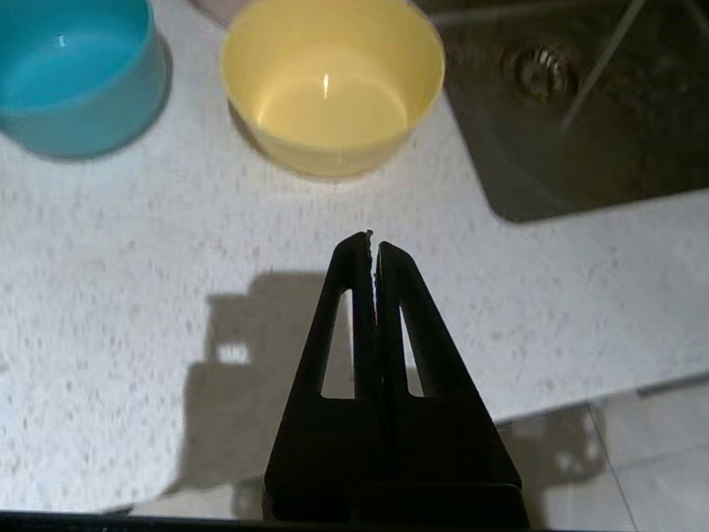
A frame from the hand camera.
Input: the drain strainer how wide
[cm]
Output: 5.2
